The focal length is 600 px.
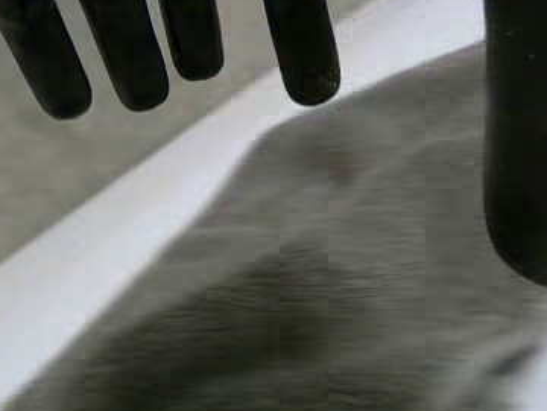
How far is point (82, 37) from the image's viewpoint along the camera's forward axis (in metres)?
0.67

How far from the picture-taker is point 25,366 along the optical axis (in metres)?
0.37

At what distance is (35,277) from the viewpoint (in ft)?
1.73

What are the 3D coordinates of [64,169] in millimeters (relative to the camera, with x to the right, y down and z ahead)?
(-234, -40, 669)

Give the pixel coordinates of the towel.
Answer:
[295,356]

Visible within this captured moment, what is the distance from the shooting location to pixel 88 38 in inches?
26.57

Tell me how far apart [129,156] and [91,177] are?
0.174ft

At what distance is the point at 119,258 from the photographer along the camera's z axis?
1.509 feet

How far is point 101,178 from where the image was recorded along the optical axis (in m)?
0.69

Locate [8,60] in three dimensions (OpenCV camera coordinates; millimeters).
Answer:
(-279, -153, 627)

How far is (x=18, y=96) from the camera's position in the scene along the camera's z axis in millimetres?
636

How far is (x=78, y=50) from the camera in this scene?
67.3 cm
